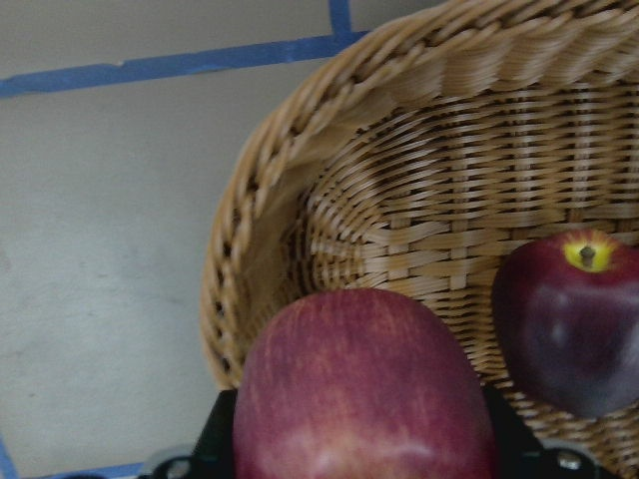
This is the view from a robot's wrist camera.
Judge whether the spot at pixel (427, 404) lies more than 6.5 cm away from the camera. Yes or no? yes
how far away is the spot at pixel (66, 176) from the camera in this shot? Measured from the camera, the spot at pixel (66, 176) is 23 cm away.
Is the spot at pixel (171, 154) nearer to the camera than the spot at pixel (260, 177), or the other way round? Measured from the camera, the closer of the spot at pixel (260, 177) and the spot at pixel (171, 154) is the spot at pixel (260, 177).
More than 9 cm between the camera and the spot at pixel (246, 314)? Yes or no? yes
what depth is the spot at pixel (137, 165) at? The spot at pixel (137, 165) appears at a camera distance of 23 cm.
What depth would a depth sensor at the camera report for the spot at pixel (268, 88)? The camera's distance to the spot at pixel (268, 88) comes out to 23 cm.
